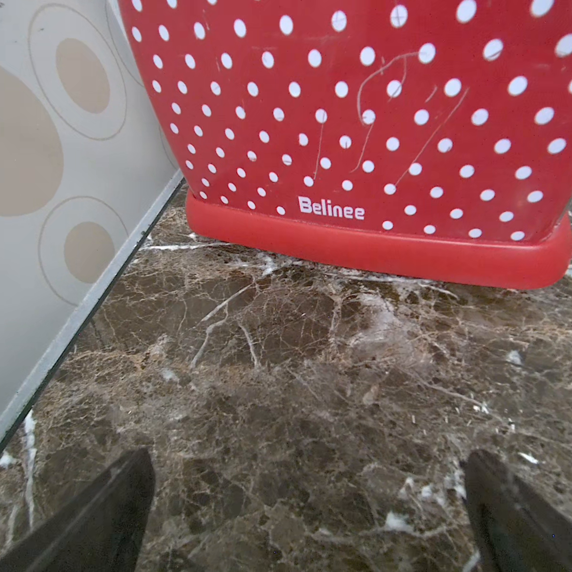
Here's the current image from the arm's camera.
> how far till the fingertips are even with the red dotted toaster at pixel column 371, row 123
(in inches)
Approximately 4.3 inches.
> How much lateral travel brings the tool tip in line with the red dotted toaster at pixel column 371, row 123? (in inches)
Right: 1.3 inches.
